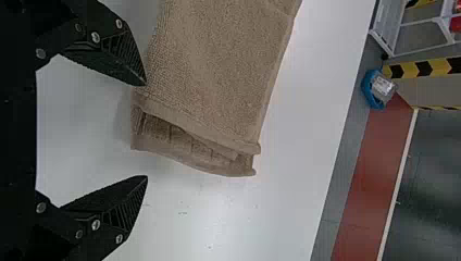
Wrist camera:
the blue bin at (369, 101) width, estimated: 0.9 feet
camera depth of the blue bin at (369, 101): 6.5 feet
